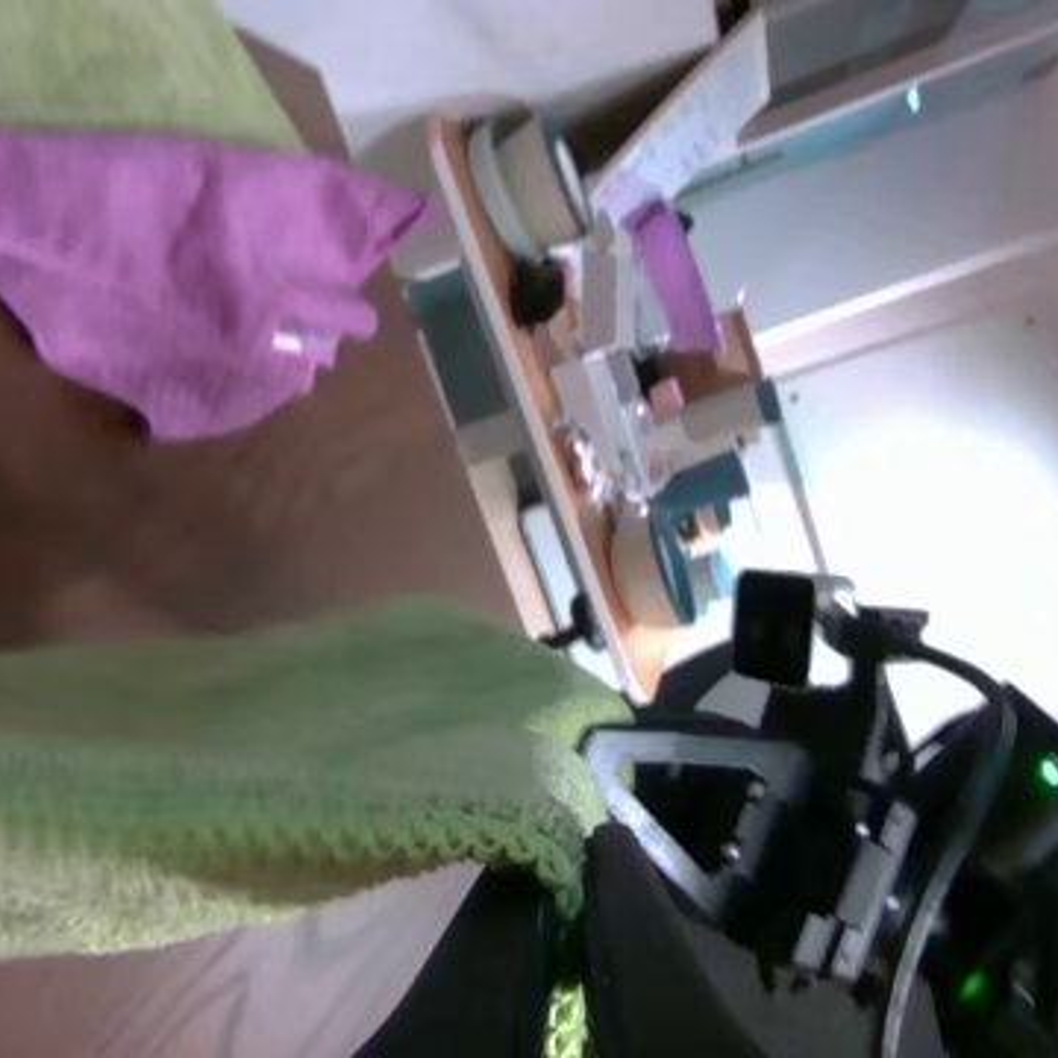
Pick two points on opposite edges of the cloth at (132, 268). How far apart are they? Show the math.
Real size ≈ 12.4 cm
Endpoints: (123, 401), (142, 134)
Size in pixels = sqrt((142 - 123)^2 + (401 - 134)^2) = 268 px
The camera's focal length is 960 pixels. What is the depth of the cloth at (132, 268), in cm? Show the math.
Depth = focal length * real size / size in pixels = 960 * 12.4 / 268 = 44.4 cm
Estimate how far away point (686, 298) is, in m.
1.676
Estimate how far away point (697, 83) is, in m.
1.282
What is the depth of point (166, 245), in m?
0.463
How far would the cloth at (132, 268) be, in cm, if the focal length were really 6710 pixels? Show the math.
Depth = focal length * real size / size in pixels = 6710 * 12.4 / 268 = 310.5 cm
